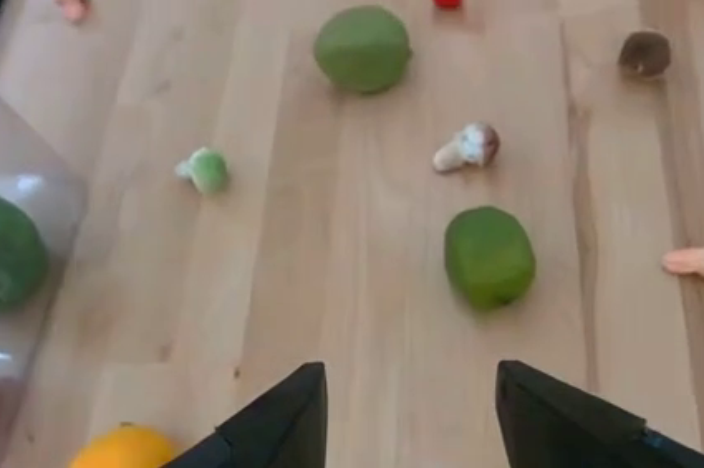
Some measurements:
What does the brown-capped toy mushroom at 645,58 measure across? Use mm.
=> I'd say 27 millimeters.
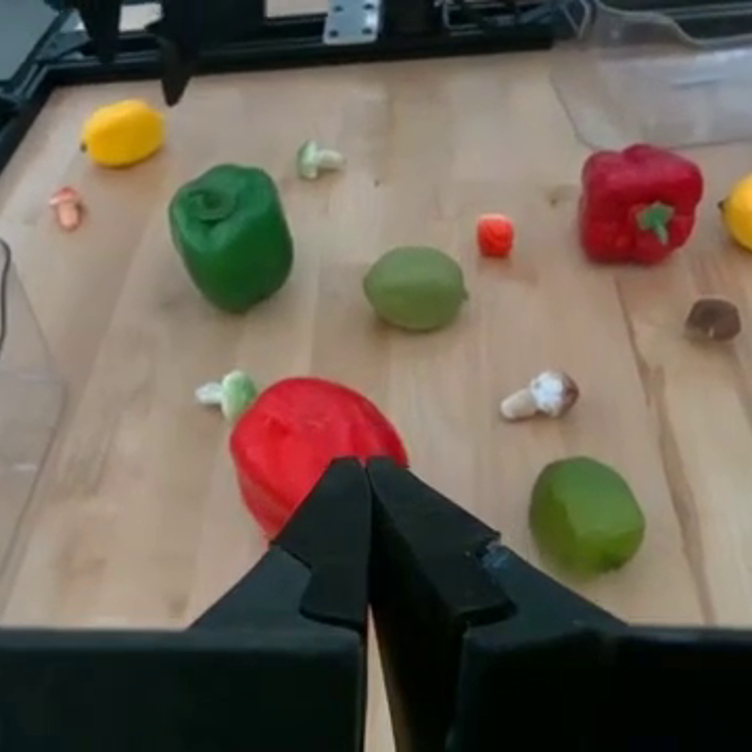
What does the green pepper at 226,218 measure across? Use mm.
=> I'd say 66 millimeters.
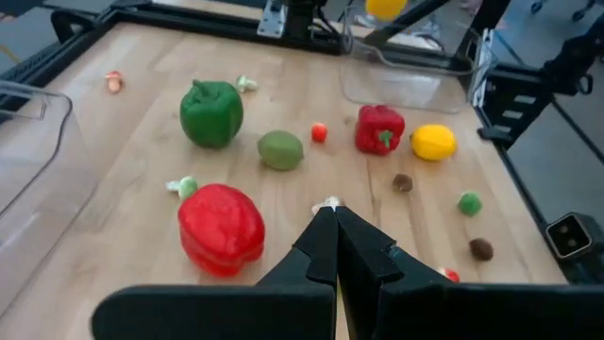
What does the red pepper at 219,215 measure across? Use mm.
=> I'd say 73 millimeters.
